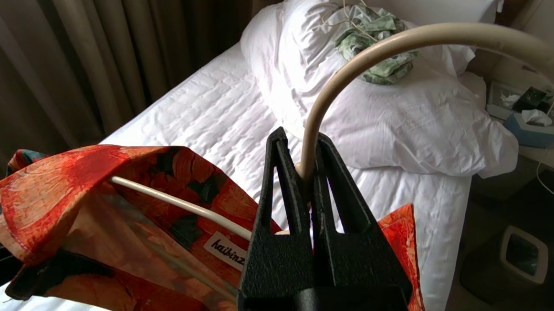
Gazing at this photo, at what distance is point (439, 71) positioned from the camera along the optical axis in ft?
3.757

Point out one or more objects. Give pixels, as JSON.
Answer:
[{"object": "small green-and-white garment", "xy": [376, 40]}]

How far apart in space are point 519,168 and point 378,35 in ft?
3.424

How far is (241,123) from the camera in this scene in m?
1.170

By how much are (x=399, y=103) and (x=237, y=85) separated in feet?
2.151

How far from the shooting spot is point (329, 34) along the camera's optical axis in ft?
3.370

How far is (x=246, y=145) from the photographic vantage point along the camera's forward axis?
110.9cm

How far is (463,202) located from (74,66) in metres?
1.935

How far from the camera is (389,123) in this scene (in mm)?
975

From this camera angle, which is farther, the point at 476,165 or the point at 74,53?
the point at 74,53

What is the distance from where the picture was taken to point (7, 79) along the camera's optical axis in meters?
1.416

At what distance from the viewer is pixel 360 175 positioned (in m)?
1.053

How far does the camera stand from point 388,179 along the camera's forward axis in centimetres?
105.5

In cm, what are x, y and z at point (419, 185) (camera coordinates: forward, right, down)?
(104.6, 48.4, 10.4)

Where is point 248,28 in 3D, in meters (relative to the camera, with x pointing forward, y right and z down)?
(1.388, -0.131, -0.579)

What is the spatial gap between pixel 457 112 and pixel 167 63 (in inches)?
62.27

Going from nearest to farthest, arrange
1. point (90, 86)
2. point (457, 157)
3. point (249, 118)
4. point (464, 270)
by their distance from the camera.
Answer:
1. point (457, 157)
2. point (249, 118)
3. point (464, 270)
4. point (90, 86)

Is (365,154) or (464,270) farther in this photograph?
(464,270)
